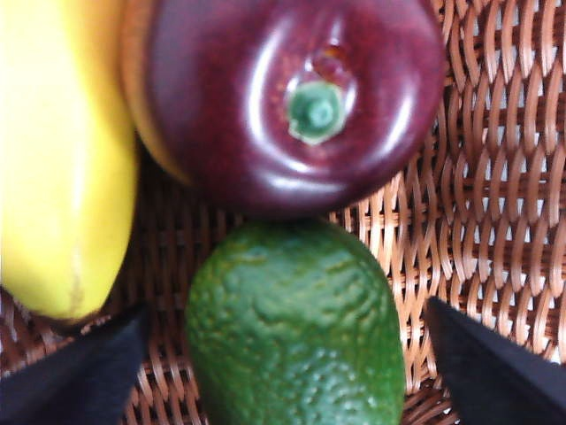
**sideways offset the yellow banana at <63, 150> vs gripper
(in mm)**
51mm left

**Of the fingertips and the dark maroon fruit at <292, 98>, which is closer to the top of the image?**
the dark maroon fruit at <292, 98>

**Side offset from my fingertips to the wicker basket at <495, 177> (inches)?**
2.6in right

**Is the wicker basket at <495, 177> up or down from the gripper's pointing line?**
up

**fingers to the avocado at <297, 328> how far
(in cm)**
3.6cm

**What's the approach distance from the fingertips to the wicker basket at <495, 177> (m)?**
0.022m

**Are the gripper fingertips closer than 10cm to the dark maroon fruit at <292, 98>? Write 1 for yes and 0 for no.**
1

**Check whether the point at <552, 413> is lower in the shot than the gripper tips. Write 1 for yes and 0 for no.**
1

